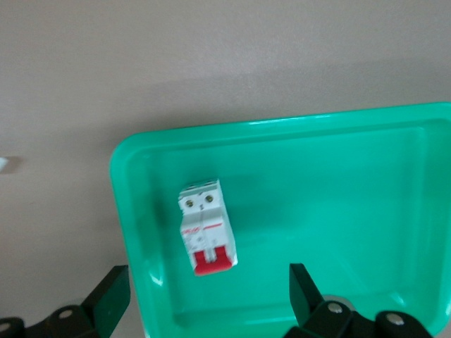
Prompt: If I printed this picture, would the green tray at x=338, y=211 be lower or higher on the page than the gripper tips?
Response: higher

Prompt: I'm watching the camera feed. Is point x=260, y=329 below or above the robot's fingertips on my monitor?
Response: below

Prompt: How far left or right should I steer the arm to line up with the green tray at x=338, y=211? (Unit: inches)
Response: right by 5.2

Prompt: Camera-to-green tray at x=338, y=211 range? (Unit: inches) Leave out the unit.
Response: 11.5

